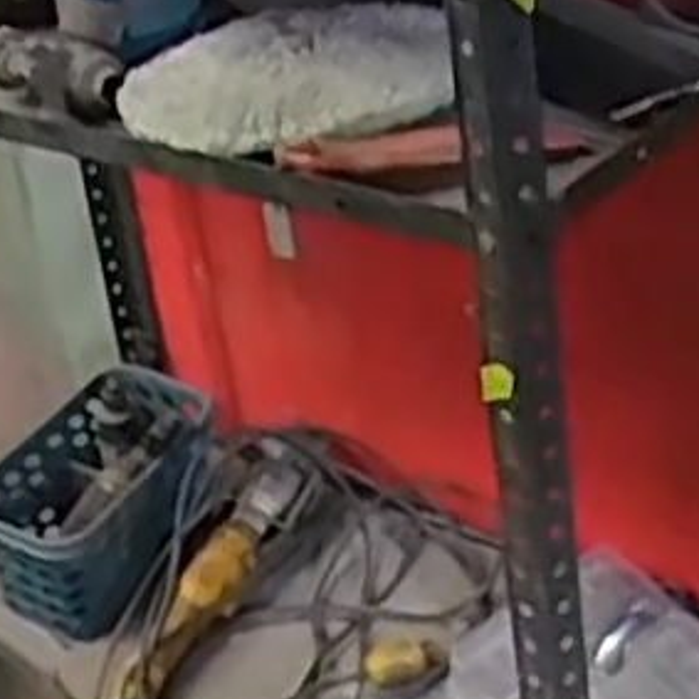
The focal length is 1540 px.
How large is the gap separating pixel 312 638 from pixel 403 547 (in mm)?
116

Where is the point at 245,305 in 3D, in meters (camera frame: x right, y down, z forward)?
(-0.091, -0.040, 1.368)

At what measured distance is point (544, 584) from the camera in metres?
0.849

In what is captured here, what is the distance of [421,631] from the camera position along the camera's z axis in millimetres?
1225

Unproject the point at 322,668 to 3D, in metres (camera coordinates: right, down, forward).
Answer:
(-0.020, 0.246, 1.230)

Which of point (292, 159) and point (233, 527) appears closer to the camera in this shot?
point (292, 159)

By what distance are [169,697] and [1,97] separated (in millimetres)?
523

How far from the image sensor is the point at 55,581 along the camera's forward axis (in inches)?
51.03

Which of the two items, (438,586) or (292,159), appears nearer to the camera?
(292,159)

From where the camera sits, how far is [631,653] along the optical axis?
109.8 centimetres

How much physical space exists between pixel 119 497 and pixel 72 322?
43.0 centimetres

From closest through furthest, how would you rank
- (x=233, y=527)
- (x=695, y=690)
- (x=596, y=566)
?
(x=695, y=690), (x=596, y=566), (x=233, y=527)

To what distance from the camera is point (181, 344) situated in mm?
1427

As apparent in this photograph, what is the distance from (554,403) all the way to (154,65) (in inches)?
12.79

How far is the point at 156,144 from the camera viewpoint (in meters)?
0.868

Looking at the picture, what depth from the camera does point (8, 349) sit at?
6.060 ft

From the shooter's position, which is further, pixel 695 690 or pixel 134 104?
pixel 695 690

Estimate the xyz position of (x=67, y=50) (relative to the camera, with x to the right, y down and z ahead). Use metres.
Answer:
(-0.175, -0.186, 0.956)

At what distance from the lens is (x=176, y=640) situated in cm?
126.9

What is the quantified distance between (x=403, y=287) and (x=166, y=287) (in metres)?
0.237

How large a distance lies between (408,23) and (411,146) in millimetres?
122

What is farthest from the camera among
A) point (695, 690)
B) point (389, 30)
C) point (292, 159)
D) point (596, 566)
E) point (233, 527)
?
point (233, 527)

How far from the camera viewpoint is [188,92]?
2.884ft
